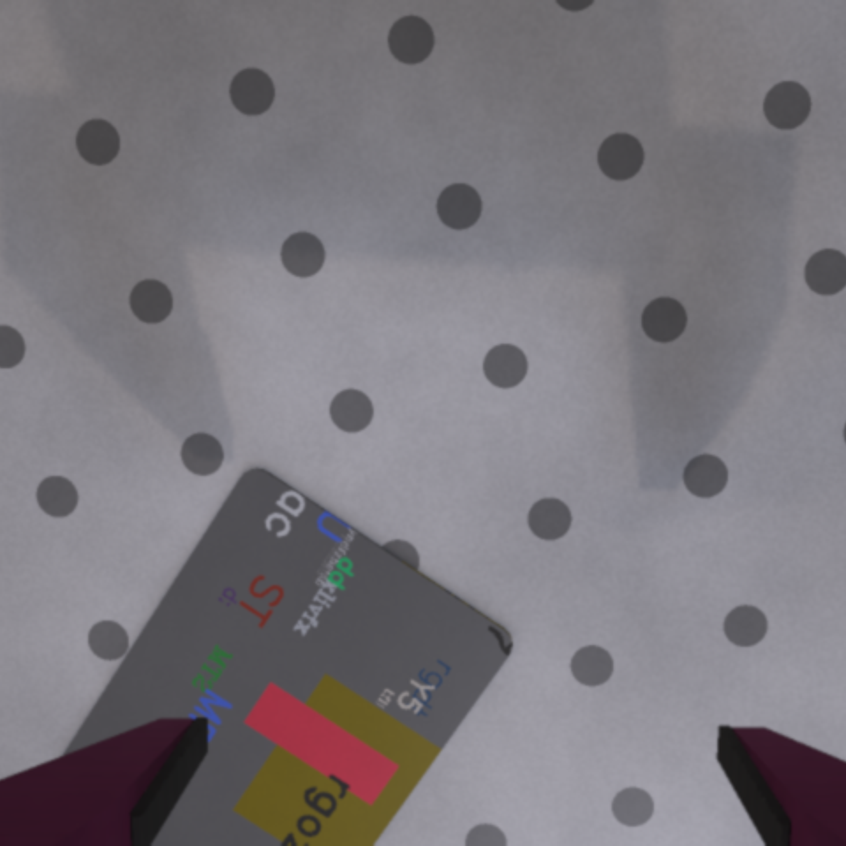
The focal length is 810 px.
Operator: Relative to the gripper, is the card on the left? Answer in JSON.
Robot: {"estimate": true}
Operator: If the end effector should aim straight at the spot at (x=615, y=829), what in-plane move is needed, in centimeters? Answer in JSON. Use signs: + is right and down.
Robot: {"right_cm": 2.6, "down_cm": 3.5}
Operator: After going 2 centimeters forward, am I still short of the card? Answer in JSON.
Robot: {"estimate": true}
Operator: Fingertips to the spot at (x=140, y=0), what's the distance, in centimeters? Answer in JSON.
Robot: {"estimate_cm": 12.0}
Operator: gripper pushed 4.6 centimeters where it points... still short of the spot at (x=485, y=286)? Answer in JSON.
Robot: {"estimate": false}
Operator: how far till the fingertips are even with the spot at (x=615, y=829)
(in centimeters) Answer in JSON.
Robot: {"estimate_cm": 3.4}
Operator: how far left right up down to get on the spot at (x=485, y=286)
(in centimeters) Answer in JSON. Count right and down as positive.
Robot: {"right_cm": 0.3, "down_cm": -5.7}
